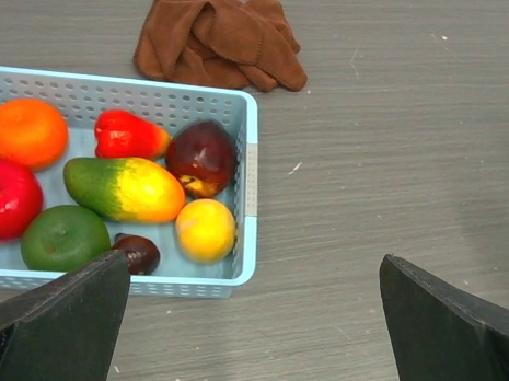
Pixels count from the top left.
<question>If the dark purple fruit at (201, 157) started tipping sideways toward the green-yellow mango, which side of the dark purple fruit at (201, 157), right or left as the camera sees it, would need a brace?</question>
<answer>left</answer>
<question>To push the green-yellow mango closer to the dark purple fruit at (201, 157), which way in the camera image should the gripper shove it, left or right?</question>
<answer>right</answer>
